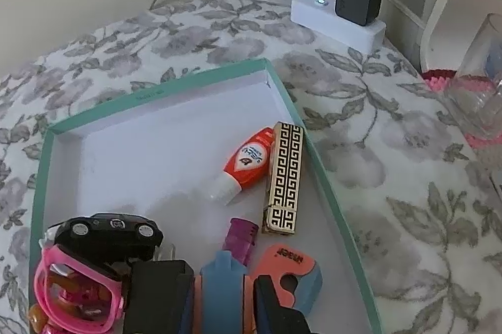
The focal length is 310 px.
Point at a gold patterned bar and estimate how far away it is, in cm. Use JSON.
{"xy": [283, 180], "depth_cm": 20.9}
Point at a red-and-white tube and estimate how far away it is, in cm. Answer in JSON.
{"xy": [246, 165], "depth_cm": 22.5}
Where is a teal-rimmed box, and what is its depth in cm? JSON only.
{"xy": [43, 170], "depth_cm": 25.8}
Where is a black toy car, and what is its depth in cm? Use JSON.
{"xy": [110, 233], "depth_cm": 18.7}
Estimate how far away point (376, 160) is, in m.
0.234
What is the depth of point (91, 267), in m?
0.170
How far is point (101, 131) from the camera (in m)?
0.296
